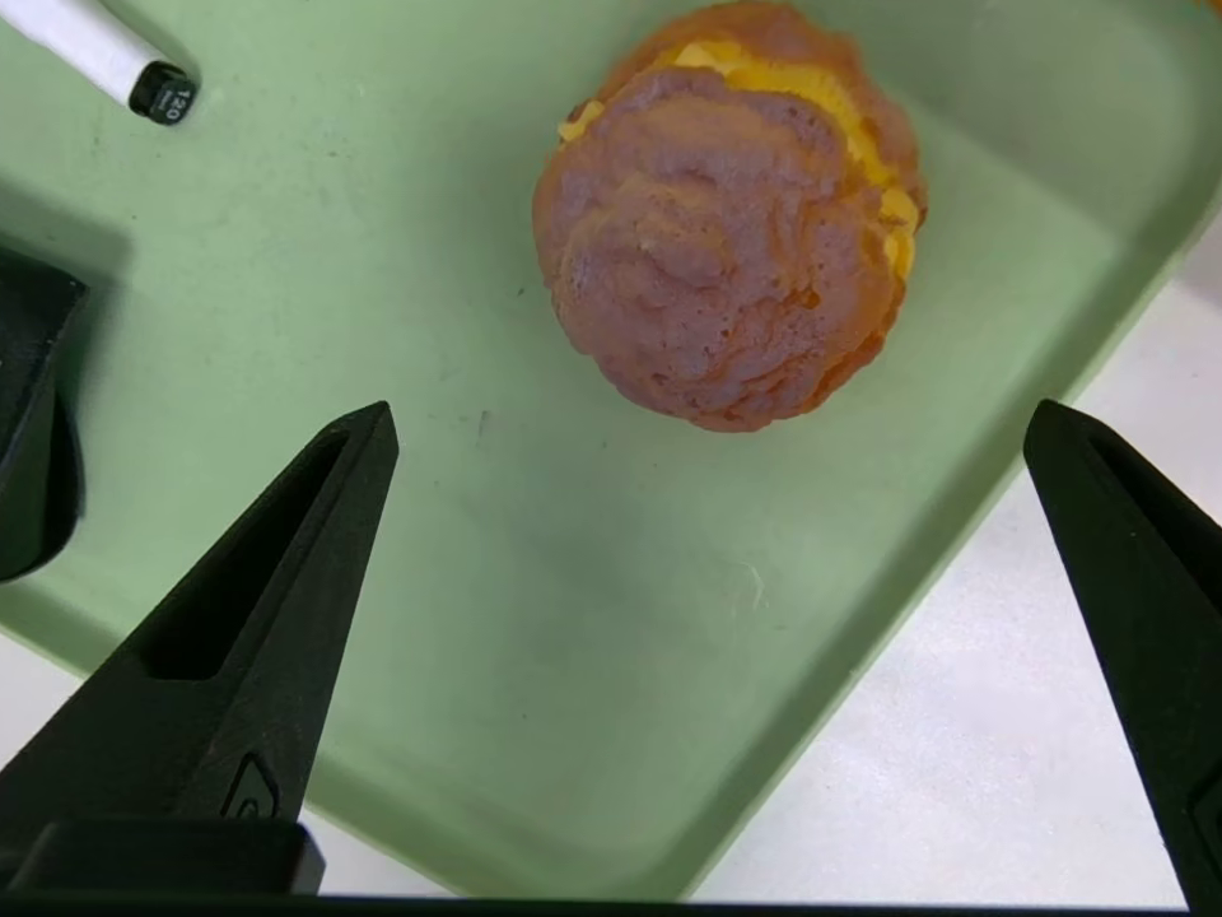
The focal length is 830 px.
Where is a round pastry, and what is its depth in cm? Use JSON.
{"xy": [728, 195], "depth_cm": 12.7}
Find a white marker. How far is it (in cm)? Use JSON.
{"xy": [124, 74], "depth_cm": 17.2}
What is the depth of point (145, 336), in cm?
20.0
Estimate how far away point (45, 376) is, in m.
0.175
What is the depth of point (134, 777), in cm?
6.3
